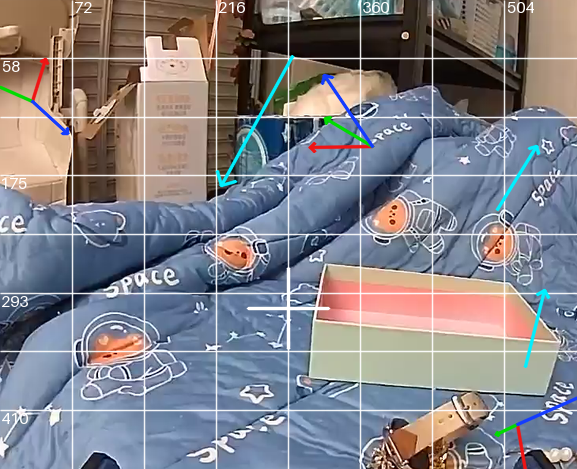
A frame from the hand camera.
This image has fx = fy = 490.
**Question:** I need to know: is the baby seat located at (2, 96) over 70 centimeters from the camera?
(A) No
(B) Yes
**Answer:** (B) Yes

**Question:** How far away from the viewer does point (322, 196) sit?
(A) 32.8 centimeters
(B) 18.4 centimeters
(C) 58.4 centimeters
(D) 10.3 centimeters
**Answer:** (C) 58.4 centimeters

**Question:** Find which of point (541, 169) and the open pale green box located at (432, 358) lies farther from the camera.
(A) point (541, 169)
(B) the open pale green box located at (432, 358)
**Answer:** (A) point (541, 169)

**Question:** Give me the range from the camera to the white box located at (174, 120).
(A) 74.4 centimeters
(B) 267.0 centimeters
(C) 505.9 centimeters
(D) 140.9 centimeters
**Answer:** (A) 74.4 centimeters

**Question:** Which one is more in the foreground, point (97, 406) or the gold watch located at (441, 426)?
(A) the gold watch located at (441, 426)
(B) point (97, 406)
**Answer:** (A) the gold watch located at (441, 426)

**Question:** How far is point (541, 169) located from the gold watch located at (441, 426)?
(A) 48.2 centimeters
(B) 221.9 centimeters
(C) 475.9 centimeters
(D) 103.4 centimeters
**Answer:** (A) 48.2 centimeters

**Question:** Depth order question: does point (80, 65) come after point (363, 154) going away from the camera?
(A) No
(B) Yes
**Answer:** (B) Yes

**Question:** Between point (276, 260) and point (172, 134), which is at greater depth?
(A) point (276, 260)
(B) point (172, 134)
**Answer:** (B) point (172, 134)

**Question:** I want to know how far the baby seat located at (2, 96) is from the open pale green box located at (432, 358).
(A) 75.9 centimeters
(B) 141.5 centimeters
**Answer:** (B) 141.5 centimeters

